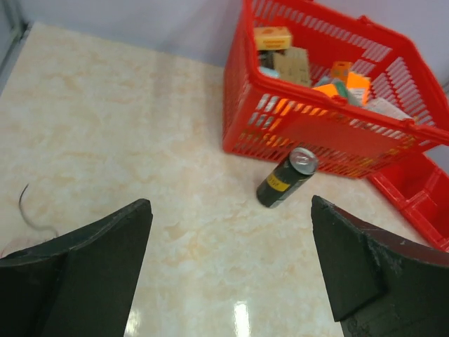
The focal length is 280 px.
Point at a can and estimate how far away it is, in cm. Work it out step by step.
Position in the image: (297, 168)
Endpoints: (276, 167), (297, 188)
Span in the image = √((297 - 276)² + (188 - 167)²) = 30 px
Real span ≈ 5.3 cm
Depth = focal length × real span / span in the image = 280 × 5.3 / 30 = 49.5 cm
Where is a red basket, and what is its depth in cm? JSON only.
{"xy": [273, 116], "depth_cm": 47.2}
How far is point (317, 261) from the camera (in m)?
0.552
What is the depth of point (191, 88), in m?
0.665
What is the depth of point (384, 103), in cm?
62.0
